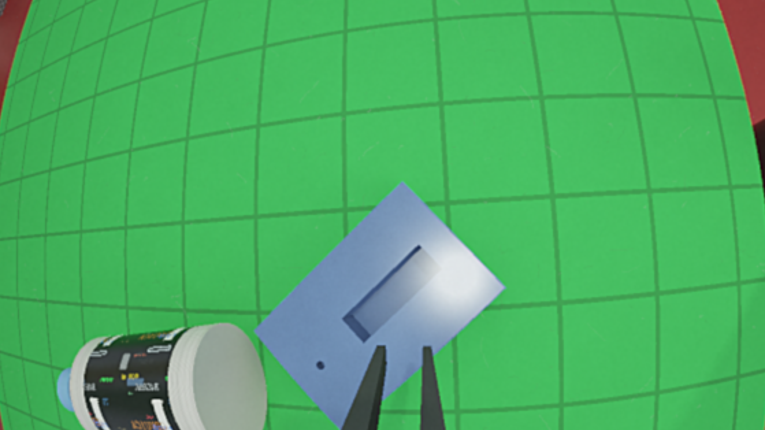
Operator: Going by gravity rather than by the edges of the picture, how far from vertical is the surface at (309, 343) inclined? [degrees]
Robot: 90
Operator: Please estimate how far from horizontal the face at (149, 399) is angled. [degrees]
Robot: 5
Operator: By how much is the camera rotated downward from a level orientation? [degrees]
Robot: 76
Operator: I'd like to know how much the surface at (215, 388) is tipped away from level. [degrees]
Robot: 90
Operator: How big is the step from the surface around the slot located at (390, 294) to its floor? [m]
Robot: 0.02
